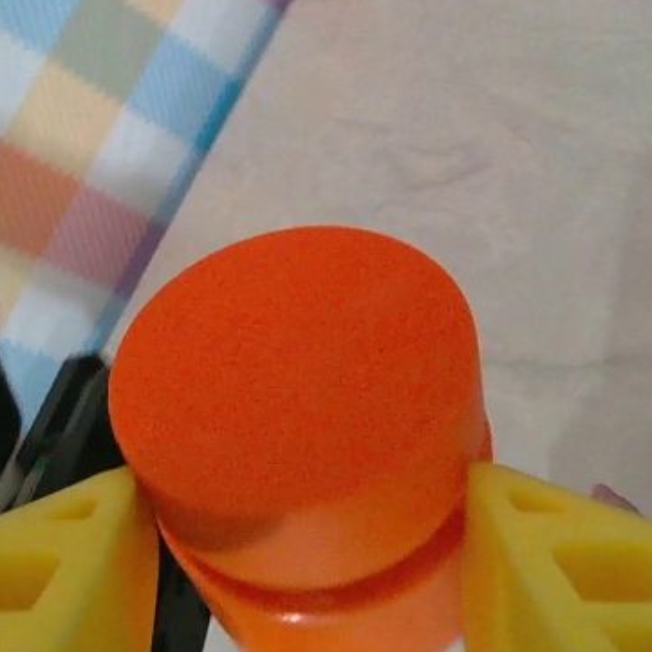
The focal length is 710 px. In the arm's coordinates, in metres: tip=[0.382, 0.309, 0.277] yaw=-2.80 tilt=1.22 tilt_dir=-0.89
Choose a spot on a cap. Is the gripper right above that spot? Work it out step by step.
Cap: at (297, 349)
Where the gripper would land: (299, 510)
Offset right in the picture ≈ 0.008 m
Offset up in the picture ≈ 0.017 m
Picture right, in the arm's axes = (cos(yaw), sin(yaw)) = (cos(-2.80), sin(-2.80)) = (-0.942, -0.335)
Picture up, in the arm's axes = (-sin(yaw), cos(yaw)) = (0.335, -0.942)
Move = offset right * picture right + offset up * picture up = 0.008 * (-0.942, -0.335) + 0.017 * (0.335, -0.942) = (-0.002, -0.019) m
Goal = tip + move = (0.382, 0.309) + (-0.002, -0.019) = (0.380, 0.290) m
Length of the move = sqrt((-0.002)^2 + (-0.019)^2) = 0.019 m
Lined up (within 0.02 m)? 0.019 < 0.02, so yes
